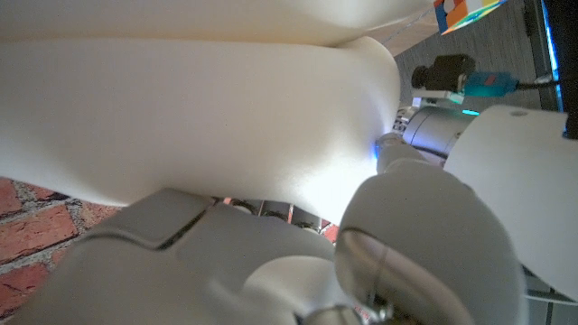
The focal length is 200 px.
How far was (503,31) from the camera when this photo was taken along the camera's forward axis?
1486 mm

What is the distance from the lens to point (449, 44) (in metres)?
1.52

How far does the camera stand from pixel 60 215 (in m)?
0.36

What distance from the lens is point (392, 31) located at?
0.39 metres

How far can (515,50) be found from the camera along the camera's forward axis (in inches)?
58.09

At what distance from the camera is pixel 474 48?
58.83 inches

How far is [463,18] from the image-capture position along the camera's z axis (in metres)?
0.26

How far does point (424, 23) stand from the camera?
0.41 metres
